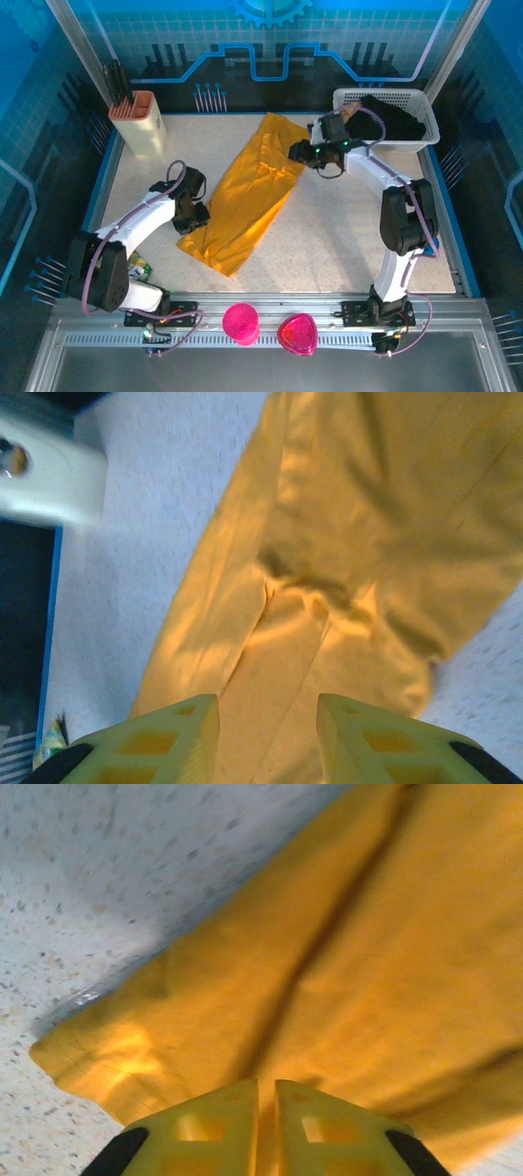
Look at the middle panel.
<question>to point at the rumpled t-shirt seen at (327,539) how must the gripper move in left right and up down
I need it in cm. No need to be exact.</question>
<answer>4 right, then 0 up</answer>
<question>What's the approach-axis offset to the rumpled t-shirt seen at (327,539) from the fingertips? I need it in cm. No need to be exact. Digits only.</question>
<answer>16</answer>
